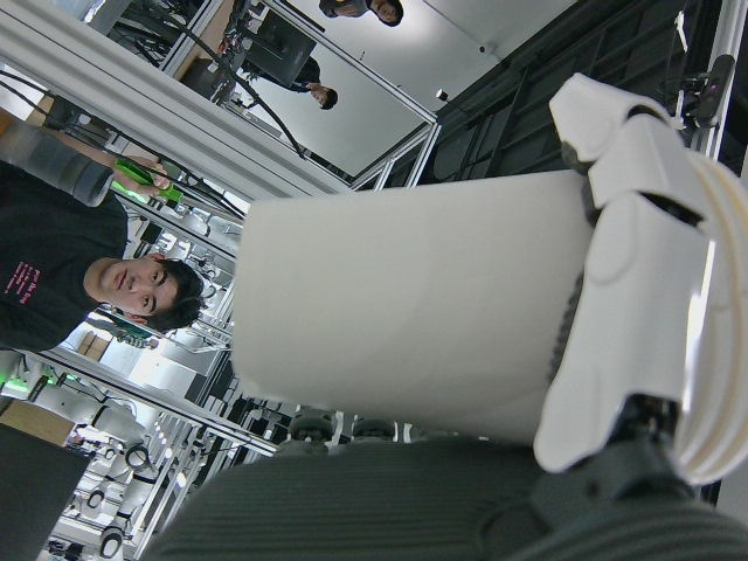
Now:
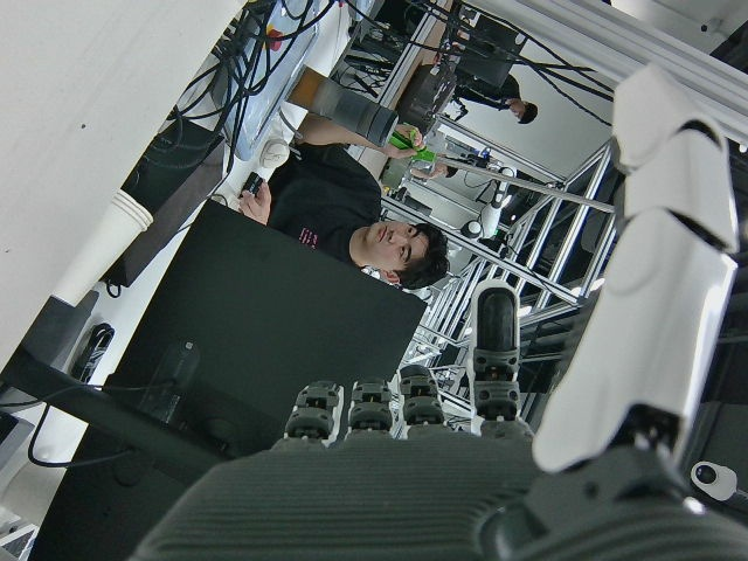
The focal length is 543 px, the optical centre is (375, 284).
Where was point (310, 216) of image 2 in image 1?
[30, 249]
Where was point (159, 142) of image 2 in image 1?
out of view
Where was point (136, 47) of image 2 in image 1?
out of view
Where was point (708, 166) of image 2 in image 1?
moved
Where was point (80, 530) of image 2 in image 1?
out of view
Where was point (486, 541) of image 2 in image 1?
on the gripper
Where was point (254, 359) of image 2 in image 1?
out of view
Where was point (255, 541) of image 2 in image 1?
on the gripper
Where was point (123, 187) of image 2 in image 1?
out of view
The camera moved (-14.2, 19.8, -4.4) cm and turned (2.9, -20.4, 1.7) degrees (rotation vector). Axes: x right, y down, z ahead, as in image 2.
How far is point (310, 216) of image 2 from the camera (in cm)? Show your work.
Match in image 1: (30, 249)
Lens distortion: small
Without the rotation = (30, 249) rotated by (-2.9, 20.4, -1.7) degrees = (259, 286)
Disparity in y = 286 - 216 = 70 px
Pixels from centre = 286 - 284 = 2 px
Depth = (focal length * move down - pixels from centre * move ahead) / disparity = (543 * 19.8 - 2 * (-4.4)) / 70 = (10751.4 - (-8.8)) / 70 = 10760.2 / 70 = 153.7 cm
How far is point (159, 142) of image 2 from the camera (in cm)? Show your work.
Match in image 1: out of view, so can't triangulate
Depth by eye: about 61.9 cm
